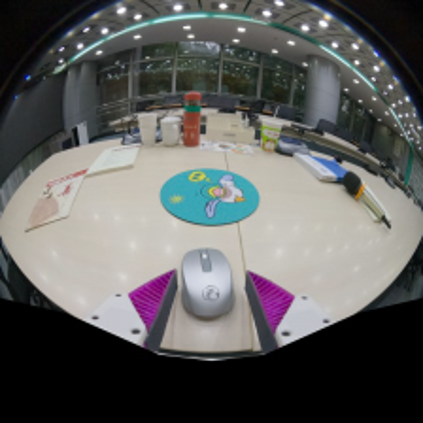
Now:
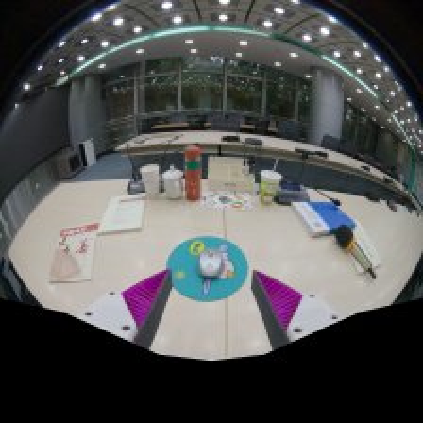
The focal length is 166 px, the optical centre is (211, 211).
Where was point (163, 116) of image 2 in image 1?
[157, 99]
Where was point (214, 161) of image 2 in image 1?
[212, 116]
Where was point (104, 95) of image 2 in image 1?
[99, 81]
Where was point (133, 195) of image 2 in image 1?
[127, 145]
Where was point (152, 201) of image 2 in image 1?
[147, 148]
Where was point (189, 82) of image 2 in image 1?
[184, 68]
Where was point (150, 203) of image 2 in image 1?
[144, 149]
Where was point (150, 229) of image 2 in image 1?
[143, 166]
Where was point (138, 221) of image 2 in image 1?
[131, 160]
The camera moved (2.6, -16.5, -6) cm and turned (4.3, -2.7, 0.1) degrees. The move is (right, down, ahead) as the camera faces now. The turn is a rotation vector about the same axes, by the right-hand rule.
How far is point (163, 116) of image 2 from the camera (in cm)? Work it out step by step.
Same point in image 1: (157, 99)
Lens distortion: too large to triangulate
Estimated depth ≈ 430.5 cm
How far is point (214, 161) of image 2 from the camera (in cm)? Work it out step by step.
Same point in image 1: (212, 116)
Lens distortion: too large to triangulate
Estimated depth ≈ 81.0 cm
